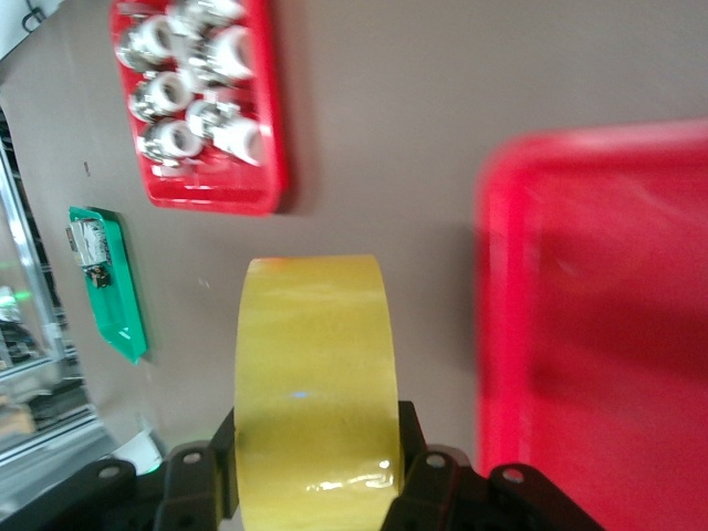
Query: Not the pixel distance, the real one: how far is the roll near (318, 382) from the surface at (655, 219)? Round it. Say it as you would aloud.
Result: Twenty-one centimetres.
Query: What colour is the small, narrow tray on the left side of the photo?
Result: Green
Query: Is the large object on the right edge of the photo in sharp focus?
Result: No, it looks soft and blurry.
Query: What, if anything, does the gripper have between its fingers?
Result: It has a shiny yellow roll, which looks like tape, between its black fingers.
